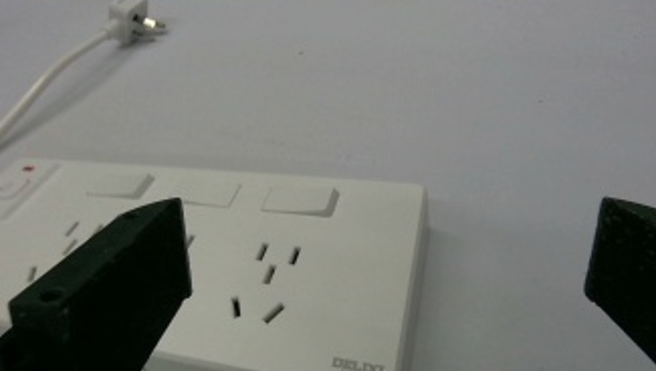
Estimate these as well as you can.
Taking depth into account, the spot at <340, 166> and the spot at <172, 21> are 277 millimeters apart.
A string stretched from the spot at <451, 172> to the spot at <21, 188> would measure 204 millimeters.
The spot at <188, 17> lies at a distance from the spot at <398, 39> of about 208 millimeters.
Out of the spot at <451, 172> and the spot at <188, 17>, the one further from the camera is the spot at <188, 17>.
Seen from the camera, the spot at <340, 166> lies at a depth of 227 millimeters.
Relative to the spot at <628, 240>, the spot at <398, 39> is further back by 238 millimeters.
